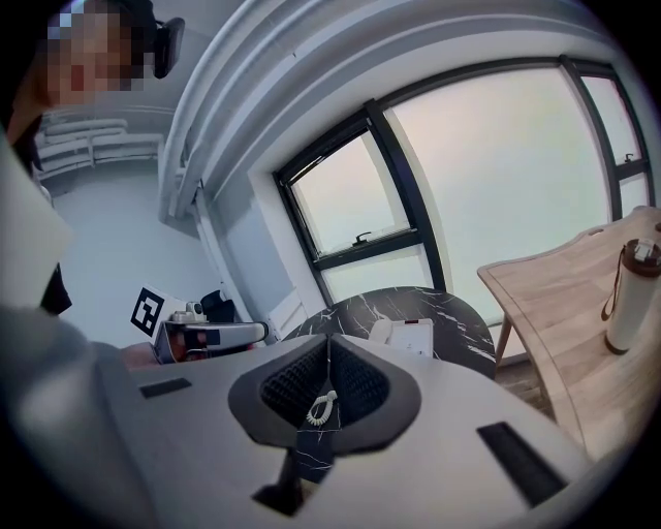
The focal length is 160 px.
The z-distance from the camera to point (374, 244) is 106.6 cm.
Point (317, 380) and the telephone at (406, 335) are 36.2 cm apart.
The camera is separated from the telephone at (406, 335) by 36.2 cm.
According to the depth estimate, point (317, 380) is 8.6 cm from the camera.
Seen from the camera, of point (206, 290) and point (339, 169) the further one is point (206, 290).
